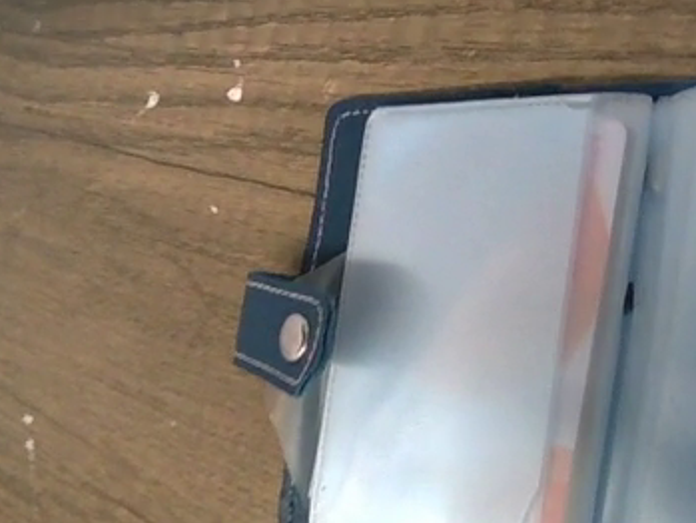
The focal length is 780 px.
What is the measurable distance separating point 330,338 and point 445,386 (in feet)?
0.081

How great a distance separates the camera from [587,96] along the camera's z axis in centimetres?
13.9

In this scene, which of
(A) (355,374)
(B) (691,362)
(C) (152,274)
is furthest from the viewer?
(C) (152,274)

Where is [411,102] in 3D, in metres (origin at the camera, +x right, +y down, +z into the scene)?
(0.014, -0.035, 0.176)

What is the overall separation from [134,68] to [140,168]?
3.0cm

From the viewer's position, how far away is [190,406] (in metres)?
0.207

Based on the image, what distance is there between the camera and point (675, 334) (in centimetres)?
12.4

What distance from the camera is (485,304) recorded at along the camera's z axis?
0.478 ft

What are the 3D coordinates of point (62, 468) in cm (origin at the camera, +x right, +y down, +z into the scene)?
(-8.8, 6.4, 23.8)

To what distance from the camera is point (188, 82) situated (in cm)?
22.1

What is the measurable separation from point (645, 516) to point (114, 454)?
0.509ft

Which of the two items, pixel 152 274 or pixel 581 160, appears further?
pixel 152 274

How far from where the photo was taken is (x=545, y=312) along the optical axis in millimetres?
138

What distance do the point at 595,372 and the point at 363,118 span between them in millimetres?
80

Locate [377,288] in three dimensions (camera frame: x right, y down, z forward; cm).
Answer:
(0.6, 0.6, 16.2)

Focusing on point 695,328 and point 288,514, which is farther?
point 288,514

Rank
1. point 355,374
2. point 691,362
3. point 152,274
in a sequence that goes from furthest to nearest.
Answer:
point 152,274 → point 355,374 → point 691,362

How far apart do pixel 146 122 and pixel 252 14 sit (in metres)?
0.046

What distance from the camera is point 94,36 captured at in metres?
0.249

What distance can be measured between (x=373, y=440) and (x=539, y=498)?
1.48 inches

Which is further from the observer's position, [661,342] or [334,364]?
[334,364]

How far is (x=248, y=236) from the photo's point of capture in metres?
0.201

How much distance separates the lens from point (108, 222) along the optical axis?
0.236 metres
